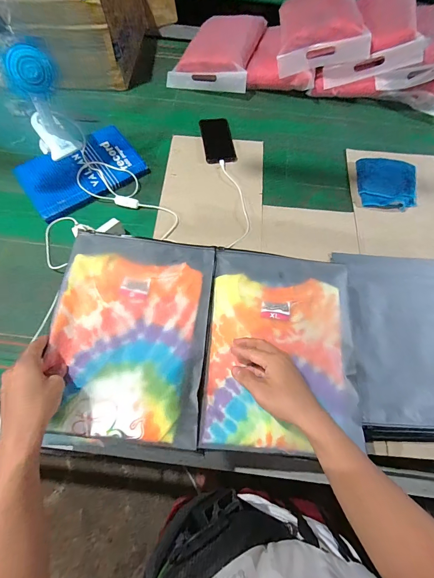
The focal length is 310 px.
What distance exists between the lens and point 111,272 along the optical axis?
1.754ft

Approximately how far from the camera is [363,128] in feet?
3.001

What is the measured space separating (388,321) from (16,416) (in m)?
0.670

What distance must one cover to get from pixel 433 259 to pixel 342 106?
0.550m

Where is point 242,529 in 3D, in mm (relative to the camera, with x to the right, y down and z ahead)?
(35, 323, 409)

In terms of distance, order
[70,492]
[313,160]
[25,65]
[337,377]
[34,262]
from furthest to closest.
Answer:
[70,492], [313,160], [34,262], [25,65], [337,377]

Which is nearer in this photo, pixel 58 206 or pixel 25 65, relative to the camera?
pixel 25 65

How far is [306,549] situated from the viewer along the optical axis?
0.404m

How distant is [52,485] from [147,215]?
1.286m

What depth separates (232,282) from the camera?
56.1 cm

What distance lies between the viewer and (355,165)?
808 mm

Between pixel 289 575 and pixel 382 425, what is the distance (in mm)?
298

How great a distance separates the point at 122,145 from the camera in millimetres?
795

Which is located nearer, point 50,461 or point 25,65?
point 25,65

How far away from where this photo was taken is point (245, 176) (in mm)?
794

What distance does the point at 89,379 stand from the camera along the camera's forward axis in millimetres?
468

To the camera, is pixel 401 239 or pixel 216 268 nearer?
pixel 216 268

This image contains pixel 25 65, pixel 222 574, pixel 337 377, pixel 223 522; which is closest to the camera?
pixel 222 574

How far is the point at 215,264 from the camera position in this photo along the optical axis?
57.4 cm

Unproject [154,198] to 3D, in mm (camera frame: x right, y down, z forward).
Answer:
(-156, -227, 765)

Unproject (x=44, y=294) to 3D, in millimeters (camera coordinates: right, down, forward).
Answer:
(-376, 13, 664)

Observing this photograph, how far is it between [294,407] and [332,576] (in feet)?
0.655

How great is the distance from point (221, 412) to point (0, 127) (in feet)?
3.290
